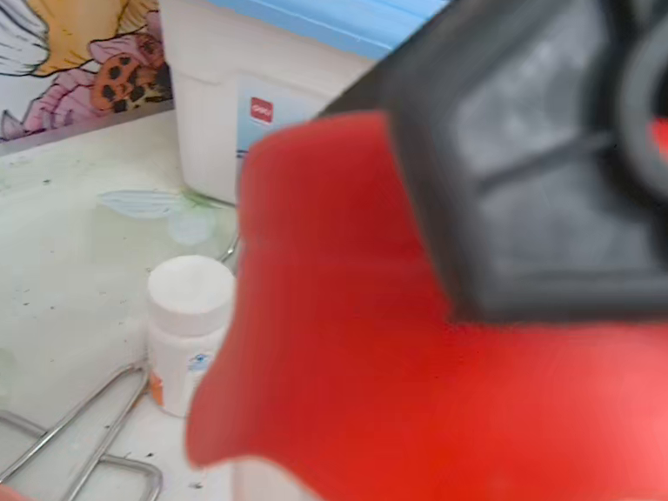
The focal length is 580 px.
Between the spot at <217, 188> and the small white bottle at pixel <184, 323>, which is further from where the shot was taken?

the spot at <217, 188>

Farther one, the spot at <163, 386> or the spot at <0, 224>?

the spot at <0, 224>

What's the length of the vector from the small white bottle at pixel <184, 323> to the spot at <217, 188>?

about 0.202 m

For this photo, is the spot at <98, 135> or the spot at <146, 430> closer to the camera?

the spot at <146, 430>

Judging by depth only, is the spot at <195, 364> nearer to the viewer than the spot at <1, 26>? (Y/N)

Y

